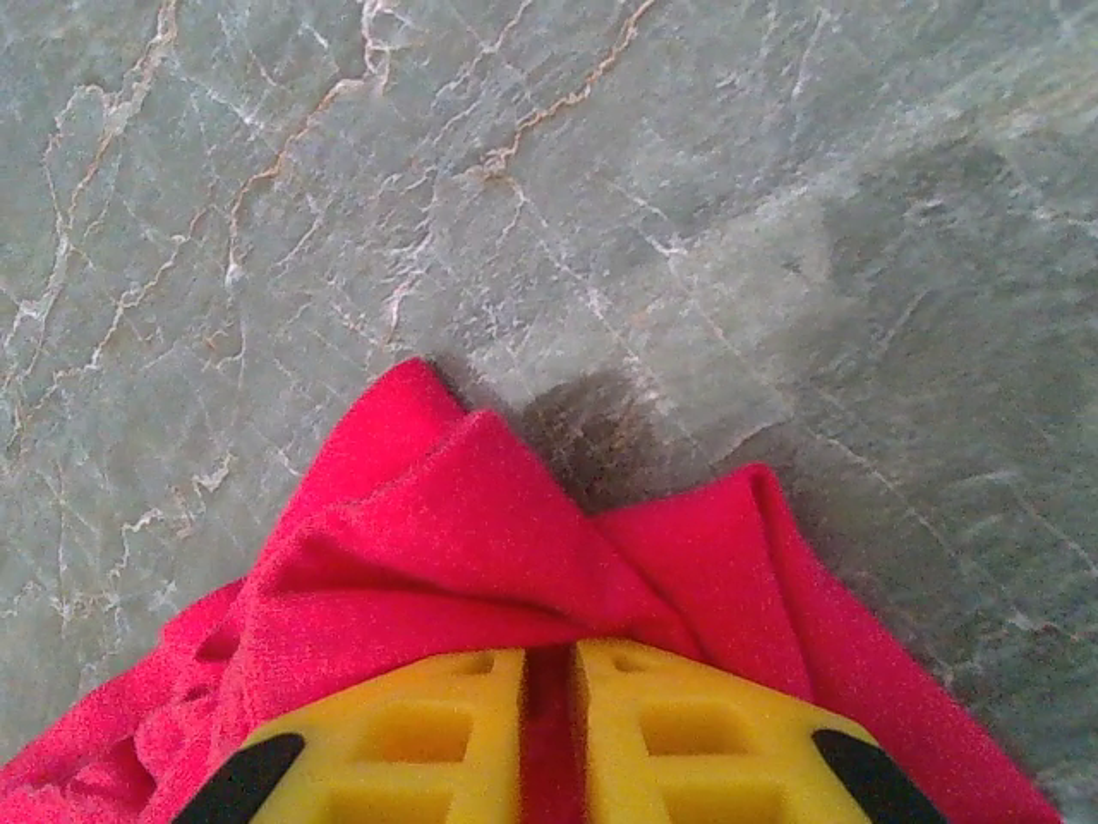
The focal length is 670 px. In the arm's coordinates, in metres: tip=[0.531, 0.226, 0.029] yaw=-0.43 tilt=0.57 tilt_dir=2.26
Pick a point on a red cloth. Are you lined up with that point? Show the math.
Red cloth: pixel (429, 539)
Spot straight below the gripper: (558, 658)
Gap right in the picture: about -0.008 m
Gap up in the picture: about 0.022 m
Picture right, in the arm's axes = (cos(yaw), sin(yaw)) = (cos(-0.43), sin(-0.43)) = (0.909, -0.417)
Picture up, in the arm's axes = (-sin(yaw), cos(yaw)) = (0.417, 0.909)
Move = gap right * picture right + gap up * picture up = -0.008 * (0.909, -0.417) + 0.022 * (0.417, 0.909) = (0.002, 0.023) m
New position = tip + move = (0.531, 0.226) + (0.002, 0.023) = (0.533, 0.249) m
Distance to move = sqrt(0.002^2 + 0.023^2) = 0.023 m
Lined up (within 0.02 m)? 0.023 >= 0.02, so no
